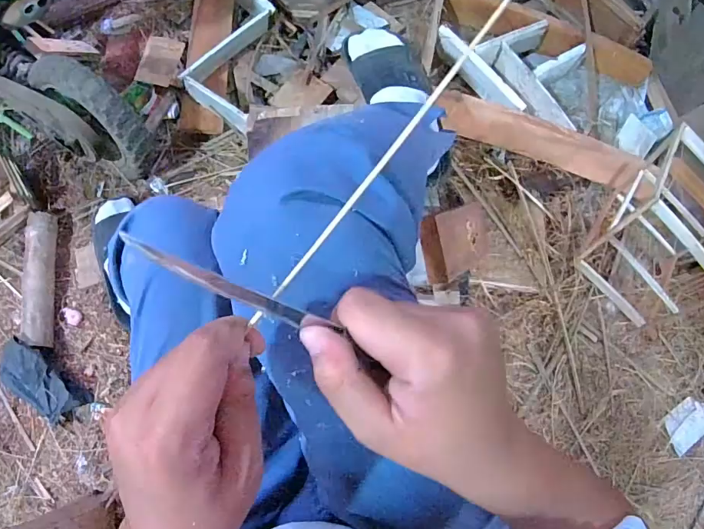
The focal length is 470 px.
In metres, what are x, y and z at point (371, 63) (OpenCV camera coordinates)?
(0.045, -0.327, 0.729)

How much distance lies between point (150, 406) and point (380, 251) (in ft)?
0.635

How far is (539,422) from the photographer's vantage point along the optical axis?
0.865 m

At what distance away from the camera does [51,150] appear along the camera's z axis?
1.035m

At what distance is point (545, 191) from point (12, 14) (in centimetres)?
109.5

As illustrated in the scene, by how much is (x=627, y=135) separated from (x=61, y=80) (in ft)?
4.231

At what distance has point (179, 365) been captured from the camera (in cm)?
18.4

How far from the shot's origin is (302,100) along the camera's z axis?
3.324 feet

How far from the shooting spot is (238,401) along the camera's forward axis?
0.204 meters

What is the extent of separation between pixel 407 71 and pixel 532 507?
2.137 feet

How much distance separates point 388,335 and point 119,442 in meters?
0.131

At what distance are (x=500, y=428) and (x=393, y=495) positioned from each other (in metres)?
0.138

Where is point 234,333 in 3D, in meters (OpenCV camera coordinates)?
(-0.051, 0.030, 0.201)

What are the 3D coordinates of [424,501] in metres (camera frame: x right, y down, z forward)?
(0.065, 0.183, 0.339)

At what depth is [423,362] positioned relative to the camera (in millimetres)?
207

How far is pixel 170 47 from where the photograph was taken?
104.5cm

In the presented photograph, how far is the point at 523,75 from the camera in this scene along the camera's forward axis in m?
0.933

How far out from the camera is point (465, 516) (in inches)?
13.77
